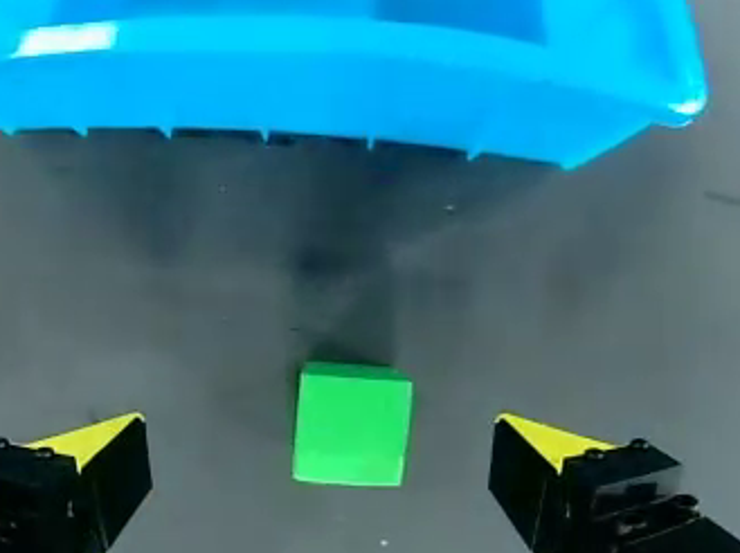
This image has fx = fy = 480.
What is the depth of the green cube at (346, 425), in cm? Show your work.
True size ≈ 3.0 cm
Opposite edges: (294, 421), (411, 430)
Size in the image = √((411 − 294)² + (430 − 421)²) = 117 px
Distance = focal length × true size ÷ size in the image = 480 × 3.0 ÷ 117 = 12.3 cm
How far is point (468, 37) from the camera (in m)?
0.084
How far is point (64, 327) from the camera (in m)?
0.147
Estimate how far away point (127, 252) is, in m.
0.150
